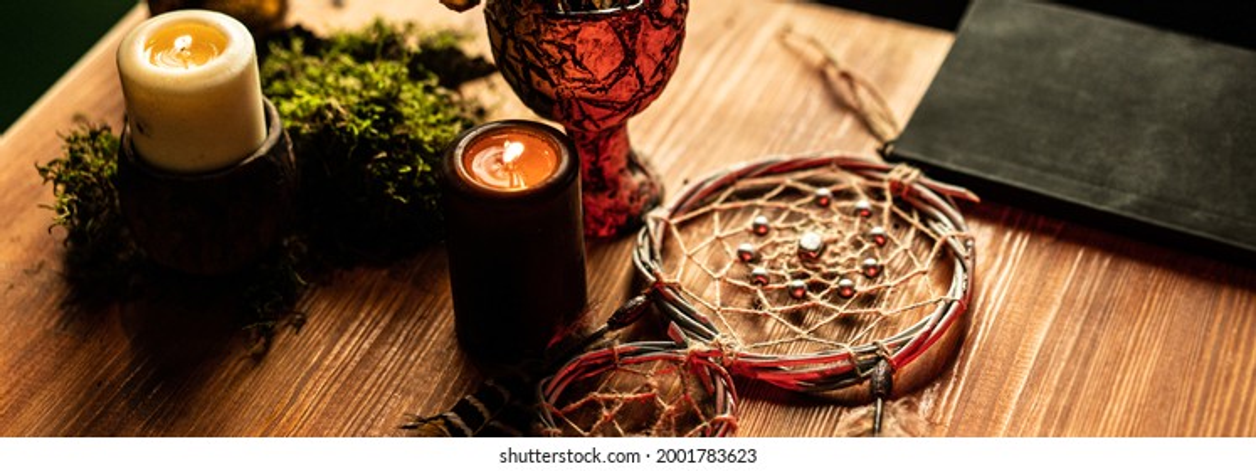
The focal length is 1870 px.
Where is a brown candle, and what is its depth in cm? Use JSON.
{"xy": [513, 238], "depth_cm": 87.1}
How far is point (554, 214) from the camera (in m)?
0.873
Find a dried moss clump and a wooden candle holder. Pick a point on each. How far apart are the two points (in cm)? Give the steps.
Dried moss clump: at (370, 130), depth ≈ 98.5 cm
Wooden candle holder: at (211, 206), depth ≈ 91.9 cm
Gap across the image ≈ 8.1 cm
Depth gap = 98.5 - 91.9 = 6.6 cm
Straight-line distance = √(gap across the image² + depth gap²) = √(8.1² + 6.6²) = 10.4 cm
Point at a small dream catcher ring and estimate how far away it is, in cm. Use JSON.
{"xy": [639, 394], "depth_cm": 92.2}
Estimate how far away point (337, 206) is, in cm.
99.9
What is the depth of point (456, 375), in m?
0.943
